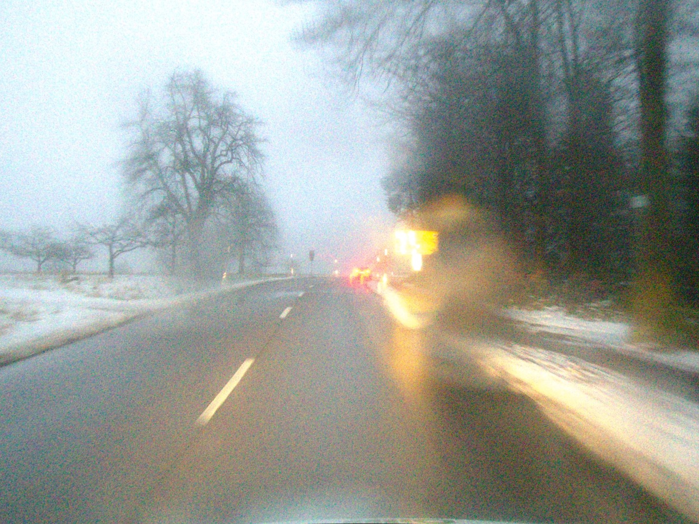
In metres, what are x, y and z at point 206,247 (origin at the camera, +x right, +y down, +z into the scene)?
(-9.33, -0.88, 46.30)

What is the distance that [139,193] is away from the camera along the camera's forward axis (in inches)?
2071

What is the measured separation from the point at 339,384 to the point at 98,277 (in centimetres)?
2469

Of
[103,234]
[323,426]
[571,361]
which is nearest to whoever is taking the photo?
[323,426]

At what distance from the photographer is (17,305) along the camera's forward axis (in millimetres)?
21150

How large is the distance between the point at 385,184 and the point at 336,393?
47130mm

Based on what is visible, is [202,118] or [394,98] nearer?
[394,98]

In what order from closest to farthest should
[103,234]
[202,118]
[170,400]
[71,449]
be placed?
[71,449], [170,400], [103,234], [202,118]

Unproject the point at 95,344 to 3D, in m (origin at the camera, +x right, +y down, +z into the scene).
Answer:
(-4.56, 1.42, 12.78)

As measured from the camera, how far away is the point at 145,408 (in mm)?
7370

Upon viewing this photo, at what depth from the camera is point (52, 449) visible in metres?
5.84

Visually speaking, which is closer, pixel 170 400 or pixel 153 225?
pixel 170 400

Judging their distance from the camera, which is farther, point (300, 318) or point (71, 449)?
point (300, 318)

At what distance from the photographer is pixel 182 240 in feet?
154

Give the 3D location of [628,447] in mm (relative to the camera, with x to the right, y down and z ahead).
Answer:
(2293, 1452, 5751)

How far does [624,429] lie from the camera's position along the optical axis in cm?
620

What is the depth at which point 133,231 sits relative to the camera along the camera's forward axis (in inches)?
1432

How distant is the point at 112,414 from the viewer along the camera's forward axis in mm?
7023

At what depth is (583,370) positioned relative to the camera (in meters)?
9.29

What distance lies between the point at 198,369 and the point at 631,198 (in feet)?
28.7

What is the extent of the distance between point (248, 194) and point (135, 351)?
45105 millimetres

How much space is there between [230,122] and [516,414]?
52560 millimetres

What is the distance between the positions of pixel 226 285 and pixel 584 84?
1058 inches
